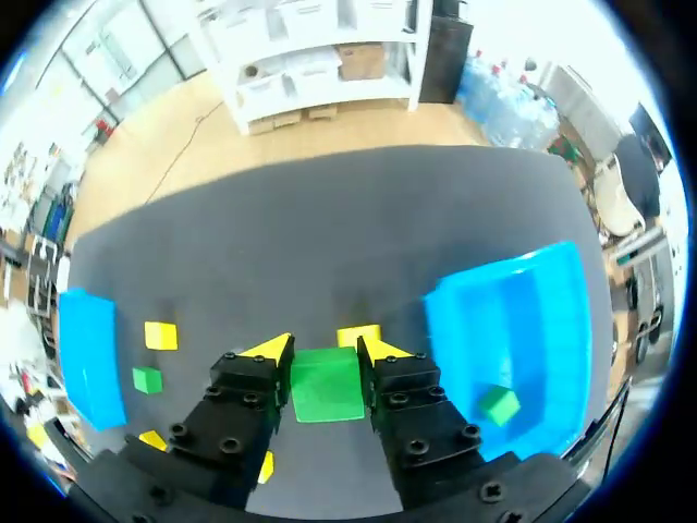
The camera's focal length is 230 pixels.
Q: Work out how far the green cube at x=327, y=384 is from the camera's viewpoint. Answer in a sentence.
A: Along the camera's viewing axis, the green cube at x=327, y=384 is 9.3cm out.
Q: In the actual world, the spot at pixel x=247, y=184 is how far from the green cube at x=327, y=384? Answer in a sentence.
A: Taking depth into account, the spot at pixel x=247, y=184 and the green cube at x=327, y=384 are 25.6cm apart.
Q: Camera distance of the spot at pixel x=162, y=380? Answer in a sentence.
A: The spot at pixel x=162, y=380 lies at roughly 20.6cm from the camera.
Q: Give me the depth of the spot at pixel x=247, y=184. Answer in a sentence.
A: The spot at pixel x=247, y=184 lies at roughly 27.1cm from the camera.
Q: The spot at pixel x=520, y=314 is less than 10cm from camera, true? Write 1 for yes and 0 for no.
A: 0
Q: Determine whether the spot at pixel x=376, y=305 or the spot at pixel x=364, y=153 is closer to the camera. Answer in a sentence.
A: Of the spot at pixel x=376, y=305 and the spot at pixel x=364, y=153, the one in front from the camera's view is the spot at pixel x=376, y=305.
